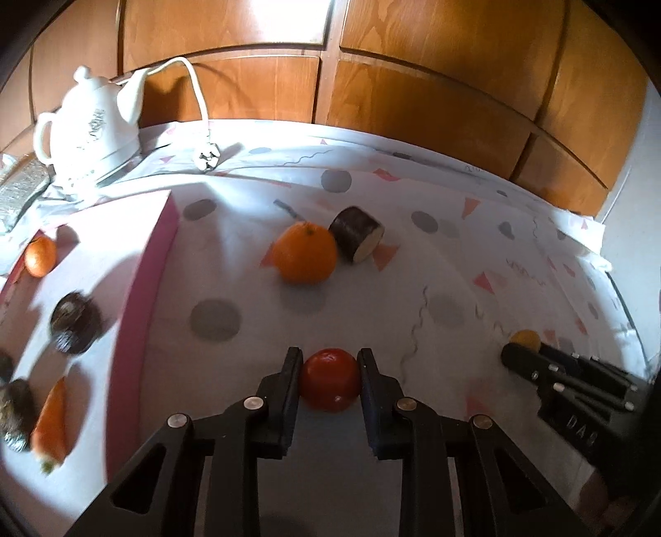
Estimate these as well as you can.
what is distance of pixel (227, 405) to the camera
Measure in inches.
Answer: Approx. 4.2 inches
Distance of pixel (261, 131) from the lens, in inches?
Answer: Approx. 12.3 inches
Is it the case that pixel (269, 345) lies farther from the camera than pixel (429, 209)?
Answer: Nope
